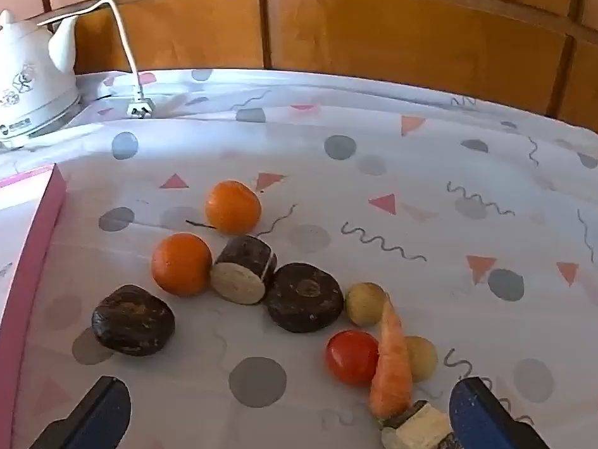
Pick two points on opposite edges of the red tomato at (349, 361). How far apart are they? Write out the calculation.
Real span ≈ 2.8 cm
Edges: (345, 382), (356, 330)
Span in the image = √((356 - 345)² + (382 - 330)²) = 53 px
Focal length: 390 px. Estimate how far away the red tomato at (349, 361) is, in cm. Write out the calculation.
Depth = focal length × real span / span in the image = 390 × 2.8 / 53 = 20.6 cm
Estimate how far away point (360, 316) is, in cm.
21.8
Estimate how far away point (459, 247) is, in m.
0.278
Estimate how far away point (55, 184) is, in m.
0.304
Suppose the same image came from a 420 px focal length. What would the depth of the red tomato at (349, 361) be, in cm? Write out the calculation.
Depth = focal length × real span / span in the image = 420 × 2.8 / 53 = 22.2 cm
